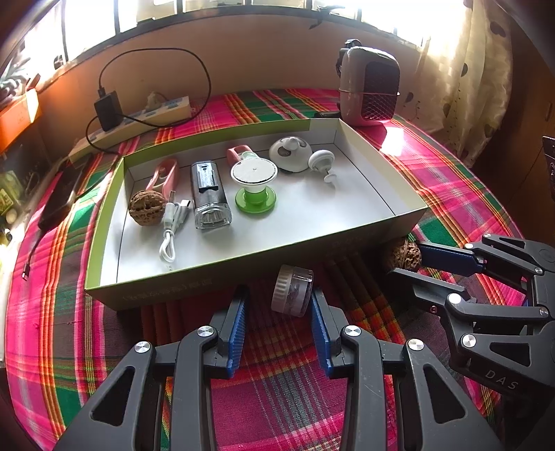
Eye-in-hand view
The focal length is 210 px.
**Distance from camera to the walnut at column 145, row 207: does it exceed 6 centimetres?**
yes

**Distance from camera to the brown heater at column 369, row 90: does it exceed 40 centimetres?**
no

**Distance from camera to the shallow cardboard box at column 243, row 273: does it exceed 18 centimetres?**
no

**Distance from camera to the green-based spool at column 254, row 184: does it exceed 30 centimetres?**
no

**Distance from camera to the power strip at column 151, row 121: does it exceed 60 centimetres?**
no

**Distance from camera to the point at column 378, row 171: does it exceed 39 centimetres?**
no

